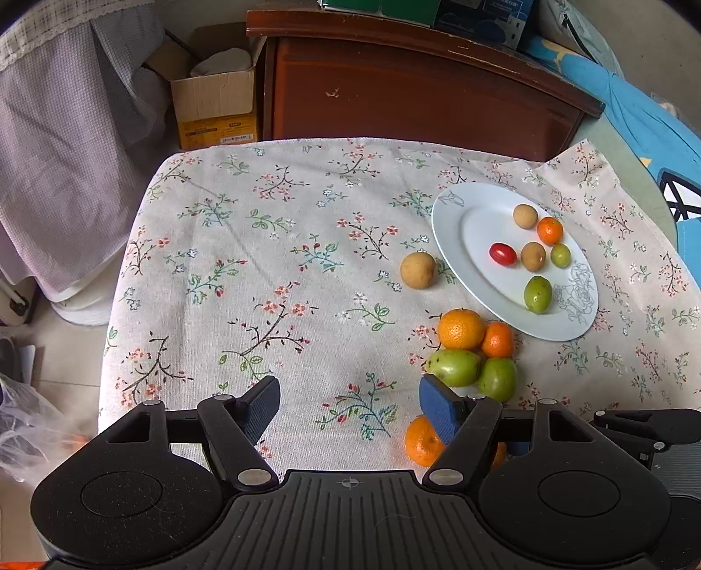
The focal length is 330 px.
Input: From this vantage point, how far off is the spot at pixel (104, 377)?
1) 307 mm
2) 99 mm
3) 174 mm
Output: 3
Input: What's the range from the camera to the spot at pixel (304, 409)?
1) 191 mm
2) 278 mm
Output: 1
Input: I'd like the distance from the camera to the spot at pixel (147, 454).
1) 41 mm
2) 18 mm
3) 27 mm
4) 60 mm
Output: 4
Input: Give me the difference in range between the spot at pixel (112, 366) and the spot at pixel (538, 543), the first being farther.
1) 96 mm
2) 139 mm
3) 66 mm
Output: 2
